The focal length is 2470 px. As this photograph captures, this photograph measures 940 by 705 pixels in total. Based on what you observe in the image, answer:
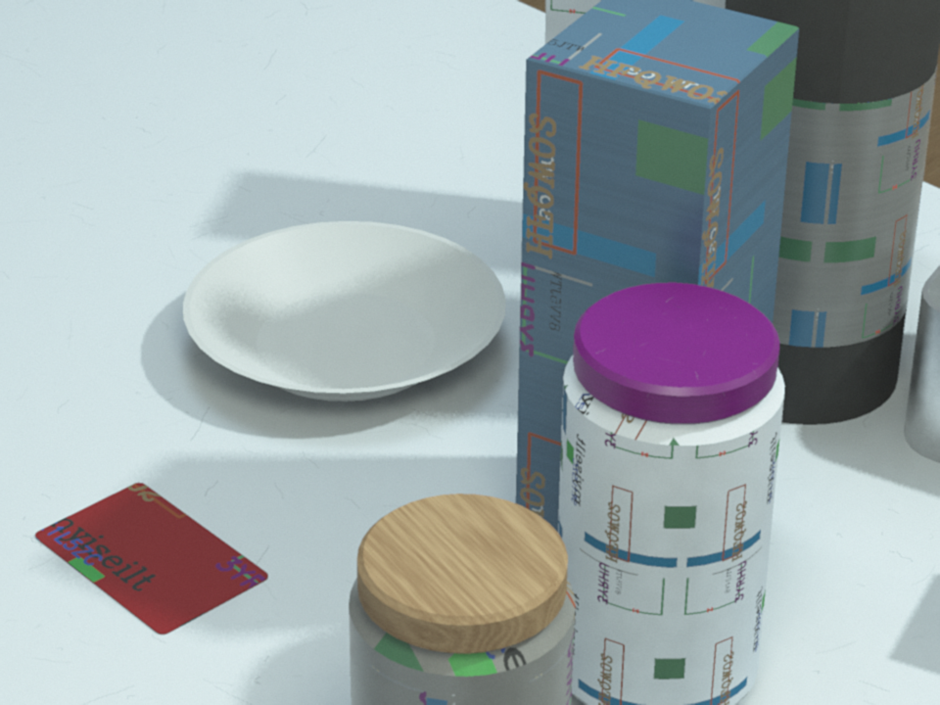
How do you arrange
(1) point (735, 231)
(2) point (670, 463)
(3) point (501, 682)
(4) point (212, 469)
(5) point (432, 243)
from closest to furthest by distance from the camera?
(3) point (501, 682) → (2) point (670, 463) → (1) point (735, 231) → (4) point (212, 469) → (5) point (432, 243)

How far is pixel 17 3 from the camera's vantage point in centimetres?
140.7

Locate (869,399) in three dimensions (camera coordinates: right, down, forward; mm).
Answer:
(173, 20, 1065)

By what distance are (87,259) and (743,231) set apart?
0.390m

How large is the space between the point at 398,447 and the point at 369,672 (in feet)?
0.880

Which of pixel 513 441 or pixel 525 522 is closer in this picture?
pixel 525 522

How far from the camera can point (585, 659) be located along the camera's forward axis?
890mm

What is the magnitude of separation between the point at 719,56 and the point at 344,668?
267 millimetres

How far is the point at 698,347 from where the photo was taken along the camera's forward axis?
2.746 feet

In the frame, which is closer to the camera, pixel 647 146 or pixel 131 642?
pixel 647 146

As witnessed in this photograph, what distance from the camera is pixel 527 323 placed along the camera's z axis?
0.927 m

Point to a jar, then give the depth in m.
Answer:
(669,493), 0.834 m

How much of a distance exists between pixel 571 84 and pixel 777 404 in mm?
133

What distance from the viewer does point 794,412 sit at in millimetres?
1059

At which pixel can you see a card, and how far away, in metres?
[151,557], 0.979 metres

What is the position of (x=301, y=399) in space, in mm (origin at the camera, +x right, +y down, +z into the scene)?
(-74, 20, 1075)

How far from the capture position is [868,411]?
1069 millimetres

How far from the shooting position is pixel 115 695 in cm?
91.2

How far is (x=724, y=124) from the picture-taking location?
85.4 cm
